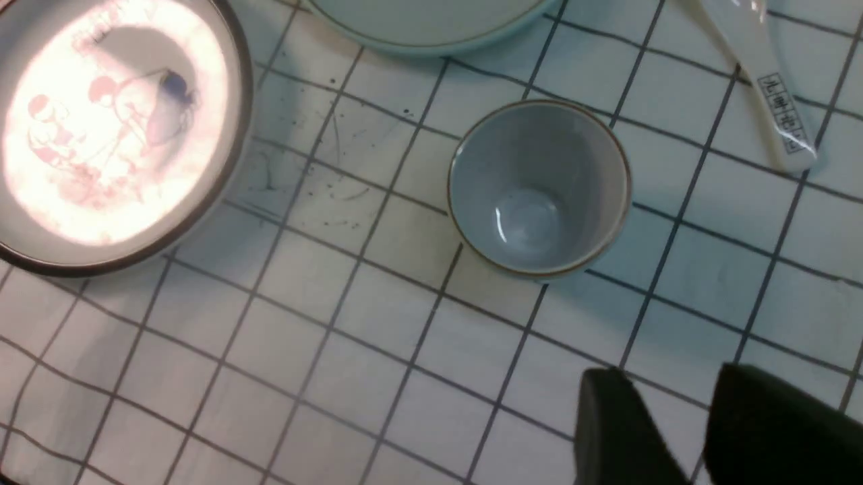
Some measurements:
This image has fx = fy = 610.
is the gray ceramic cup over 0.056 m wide Yes
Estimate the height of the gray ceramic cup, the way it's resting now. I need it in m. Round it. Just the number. 0.07
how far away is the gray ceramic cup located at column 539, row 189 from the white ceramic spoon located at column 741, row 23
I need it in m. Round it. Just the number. 0.13
